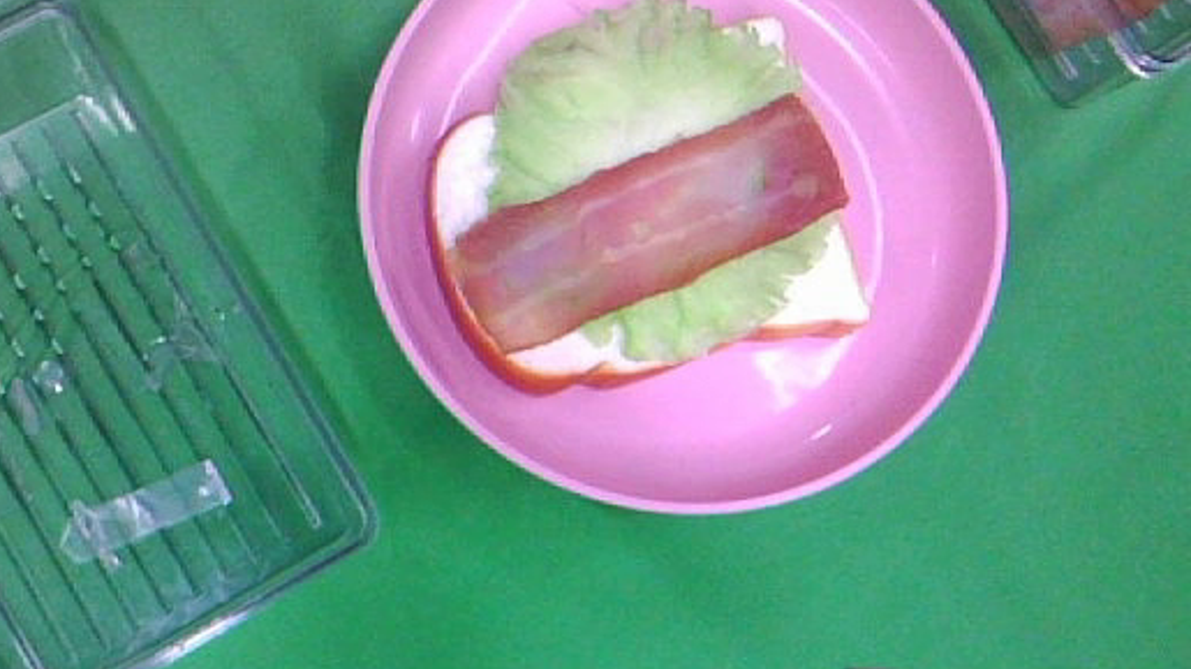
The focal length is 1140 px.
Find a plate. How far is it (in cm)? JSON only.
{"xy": [755, 427], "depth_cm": 38.5}
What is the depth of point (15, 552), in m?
0.37
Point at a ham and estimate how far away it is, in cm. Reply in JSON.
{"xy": [625, 237], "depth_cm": 36.3}
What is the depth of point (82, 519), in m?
0.37
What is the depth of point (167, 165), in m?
0.38
